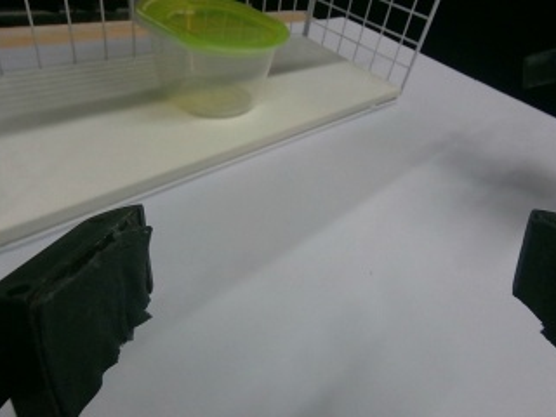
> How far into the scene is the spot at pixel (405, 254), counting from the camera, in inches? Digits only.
9.6
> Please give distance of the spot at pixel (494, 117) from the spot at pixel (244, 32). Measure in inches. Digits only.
12.9
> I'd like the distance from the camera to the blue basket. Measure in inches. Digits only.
not in frame
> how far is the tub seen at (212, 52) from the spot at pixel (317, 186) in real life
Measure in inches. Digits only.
4.5
